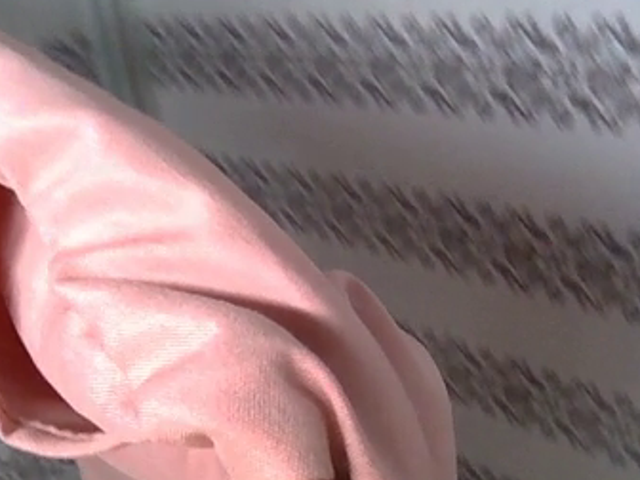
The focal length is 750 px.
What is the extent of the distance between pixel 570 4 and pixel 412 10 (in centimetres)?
12.1

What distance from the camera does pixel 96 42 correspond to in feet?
2.619

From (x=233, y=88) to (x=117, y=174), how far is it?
66.1cm

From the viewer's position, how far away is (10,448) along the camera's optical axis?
80.9cm

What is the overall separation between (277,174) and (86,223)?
650 mm

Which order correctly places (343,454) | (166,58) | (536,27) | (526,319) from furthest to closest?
(166,58) > (526,319) > (536,27) > (343,454)

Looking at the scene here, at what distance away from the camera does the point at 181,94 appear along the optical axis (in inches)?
31.23

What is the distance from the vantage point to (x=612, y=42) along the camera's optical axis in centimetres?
48.0

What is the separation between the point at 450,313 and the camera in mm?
654

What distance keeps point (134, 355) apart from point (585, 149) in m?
0.478

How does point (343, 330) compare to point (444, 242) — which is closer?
point (343, 330)

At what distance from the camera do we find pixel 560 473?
0.634 meters

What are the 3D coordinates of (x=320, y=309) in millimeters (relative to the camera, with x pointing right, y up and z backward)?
(0, -8, -86)

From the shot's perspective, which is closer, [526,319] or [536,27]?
[536,27]

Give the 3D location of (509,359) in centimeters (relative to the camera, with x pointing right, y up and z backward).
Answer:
(15.9, -10.1, -62.7)

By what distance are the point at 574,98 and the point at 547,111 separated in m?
0.022

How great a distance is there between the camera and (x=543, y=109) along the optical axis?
1.729ft

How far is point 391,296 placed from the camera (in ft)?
2.285

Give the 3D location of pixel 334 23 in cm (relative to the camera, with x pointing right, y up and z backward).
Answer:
(1.1, 17.1, -62.4)

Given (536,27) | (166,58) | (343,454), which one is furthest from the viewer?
(166,58)

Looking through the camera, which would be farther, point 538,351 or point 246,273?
point 538,351

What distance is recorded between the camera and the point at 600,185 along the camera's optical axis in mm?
518
